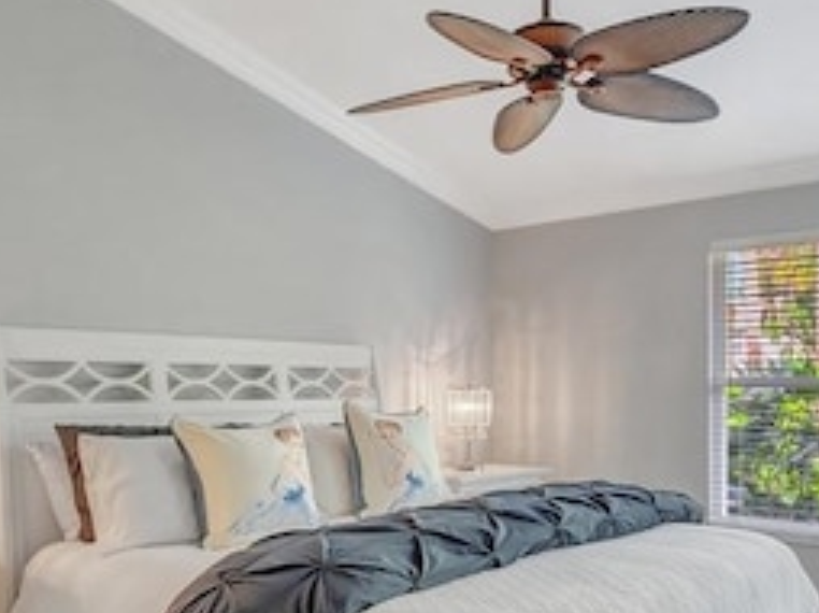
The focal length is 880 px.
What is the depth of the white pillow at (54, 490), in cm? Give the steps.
Opposite edges: (37, 440), (78, 540)
Physical size ≈ 39.6 cm
Apparent size = √((78 − 37)² + (540 − 440)²) = 108 px
Depth = focal length × physical size ÷ apparent size = 880 × 39.6 ÷ 108 = 322.7 cm
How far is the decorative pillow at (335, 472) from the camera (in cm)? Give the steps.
Opposite edges: (326, 423), (339, 518)
Physical size ≈ 40.5 cm
Apparent size = √((339 − 326)² + (518 − 423)²) = 96 px
Depth = focal length × physical size ÷ apparent size = 880 × 40.5 ÷ 96 = 371.2 cm
